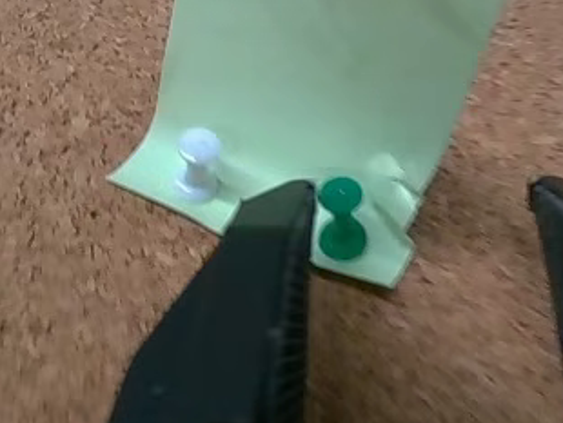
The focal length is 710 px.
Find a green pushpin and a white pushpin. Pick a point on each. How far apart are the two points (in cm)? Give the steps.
Green pushpin: at (340, 216), depth ≈ 11.3 cm
White pushpin: at (198, 162), depth ≈ 11.3 cm
Offset across the image ≈ 2.4 cm
Depth offset = 11.3 - 11.3 = 0.0 cm
Straight-line distance = sqrt(offset across the image^2 + depth offset^2) = sqrt(2.4^2 + 0.0^2) = 2.4 cm
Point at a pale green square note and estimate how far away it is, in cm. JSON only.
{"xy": [325, 29], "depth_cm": 11.0}
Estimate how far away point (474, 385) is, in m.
0.10
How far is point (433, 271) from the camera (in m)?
0.12
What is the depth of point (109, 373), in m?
0.10
